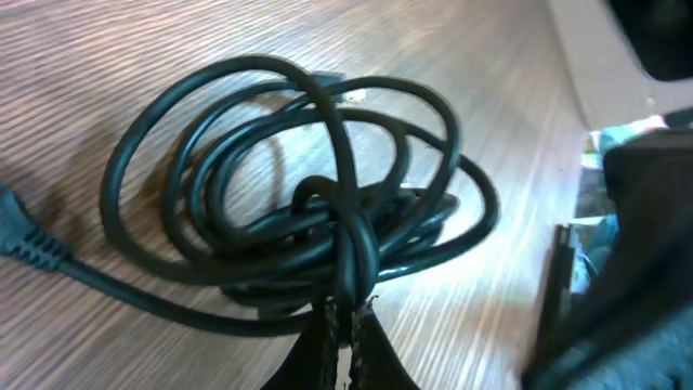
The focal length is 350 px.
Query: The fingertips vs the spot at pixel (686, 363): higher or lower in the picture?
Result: The fingertips are higher in the picture.
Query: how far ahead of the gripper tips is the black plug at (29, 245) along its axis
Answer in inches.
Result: 0.7 in from the fingertips.
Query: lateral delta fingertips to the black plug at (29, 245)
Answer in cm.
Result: Just about 9.6 cm to the left.
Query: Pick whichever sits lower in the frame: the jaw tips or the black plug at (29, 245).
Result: In the frame, the jaw tips appear lower than the black plug at (29, 245).
